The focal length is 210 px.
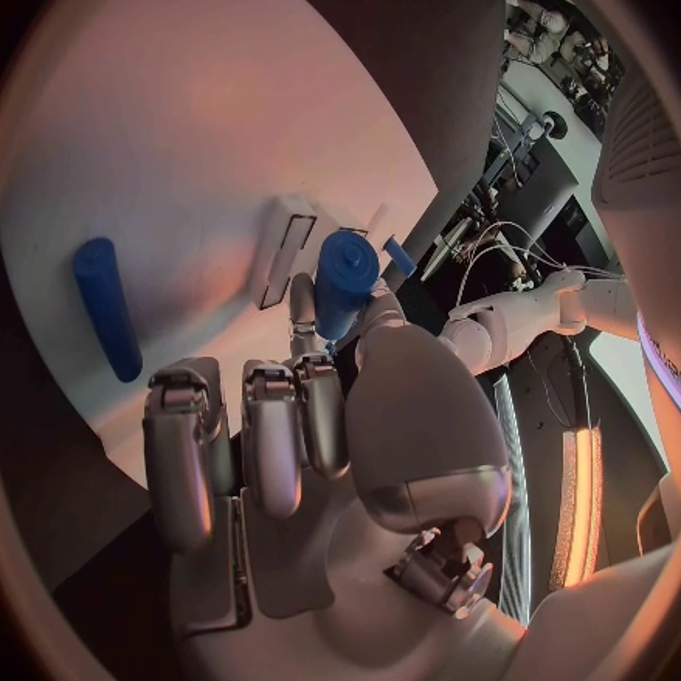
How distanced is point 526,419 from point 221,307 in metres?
3.111

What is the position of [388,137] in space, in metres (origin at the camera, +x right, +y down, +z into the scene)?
(0.032, -0.109, 0.113)

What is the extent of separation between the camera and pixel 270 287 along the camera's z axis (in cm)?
11.9

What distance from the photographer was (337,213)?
124 mm

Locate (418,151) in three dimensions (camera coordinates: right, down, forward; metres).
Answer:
(0.069, -0.137, 0.152)

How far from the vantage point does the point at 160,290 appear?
7.0 centimetres

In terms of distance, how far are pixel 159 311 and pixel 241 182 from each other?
0.195 feet

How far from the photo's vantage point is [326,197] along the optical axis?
116 millimetres

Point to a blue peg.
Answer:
[106, 304]

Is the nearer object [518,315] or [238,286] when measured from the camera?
[238,286]

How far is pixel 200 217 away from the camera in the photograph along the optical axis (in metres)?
0.067

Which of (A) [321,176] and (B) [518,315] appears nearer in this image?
(A) [321,176]

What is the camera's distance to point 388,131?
0.109 meters

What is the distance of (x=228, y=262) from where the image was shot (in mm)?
95

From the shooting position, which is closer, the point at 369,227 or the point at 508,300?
the point at 369,227

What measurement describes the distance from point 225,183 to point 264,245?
0.127ft

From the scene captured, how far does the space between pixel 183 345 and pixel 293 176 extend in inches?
3.79

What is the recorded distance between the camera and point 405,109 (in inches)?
4.07
